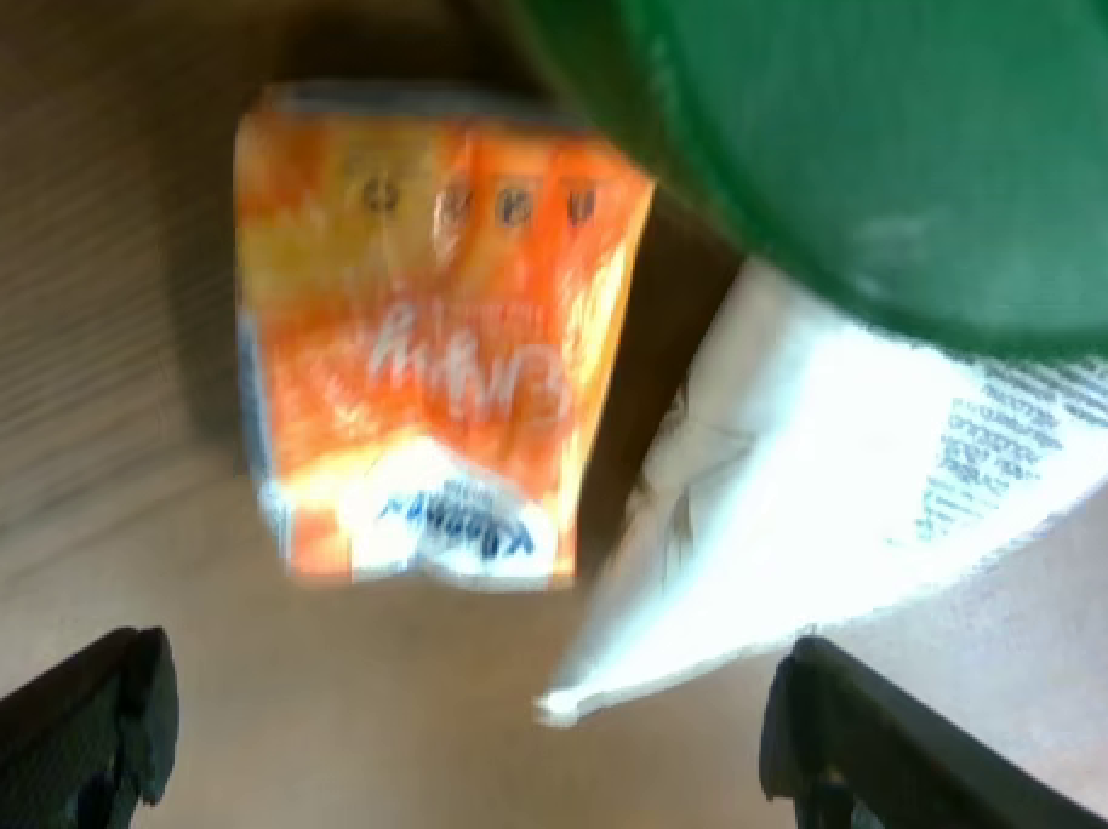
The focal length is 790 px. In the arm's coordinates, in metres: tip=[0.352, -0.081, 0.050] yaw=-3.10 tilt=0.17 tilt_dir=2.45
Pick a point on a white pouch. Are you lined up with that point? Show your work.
White pouch: at (854, 476)
Going straight down, the gripper lands at: (430, 497)
Offset right in the picture ≈ 0.064 m
Offset up in the picture ≈ 0.005 m
Picture right, in the arm's axes = (cos(yaw), sin(yaw)) = (cos(-3.10), sin(-3.10)) = (-0.999, -0.042)
Picture up, in the arm's axes = (-sin(yaw), cos(yaw)) = (0.042, -0.999)
Move = offset right × picture right + offset up × picture up = 0.064 × (-0.999, -0.042) + 0.005 × (0.042, -0.999) = (-0.064, -0.008) m
Goal = tip + move = (0.352, -0.081) + (-0.064, -0.008) = (0.288, -0.089) m
Distance to move = √((-0.064)² + (-0.008)²) = 0.064 m
Lined up (within 0.02 m)? 0.064 ≥ 0.02, so no
